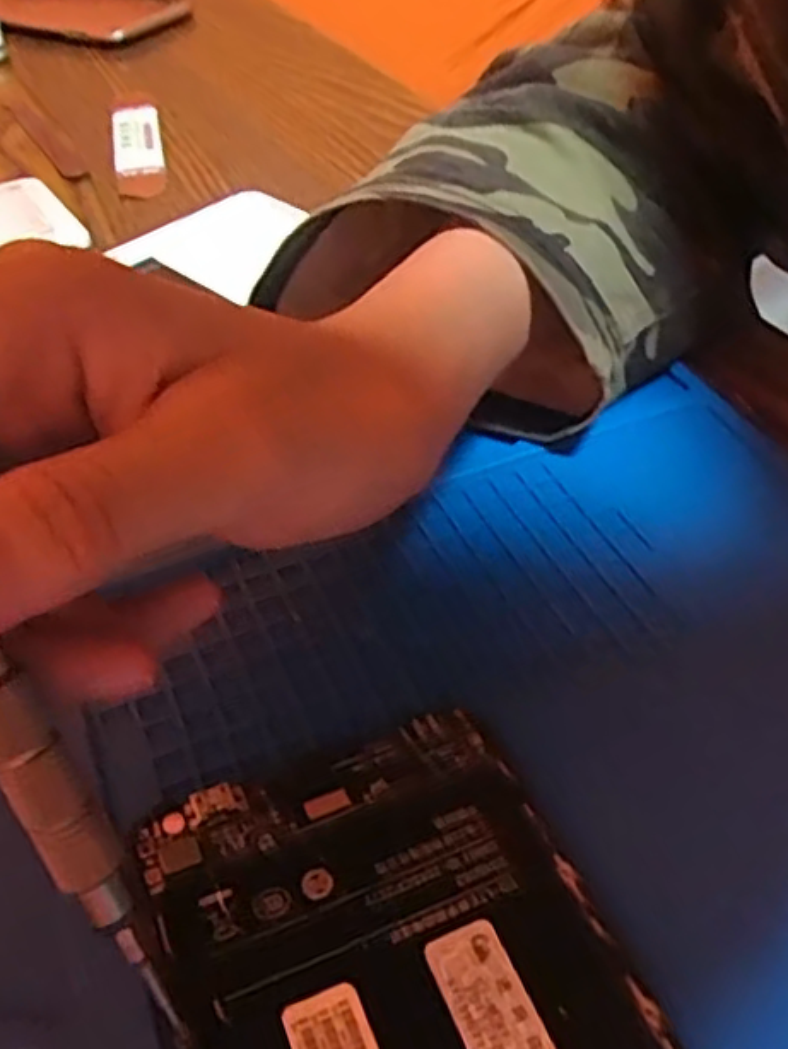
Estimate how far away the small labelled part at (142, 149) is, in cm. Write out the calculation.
Opposite edges: (133, 101), (143, 199)
Real span: about 4.4 cm
Span in the image = sqrt((143 - 133)^2 + (199 - 101)^2) = 99 px
Focal length: about 980 px
Depth = focal length * real span / span in the image = 980 * 4.4 / 99 = 43.6 cm
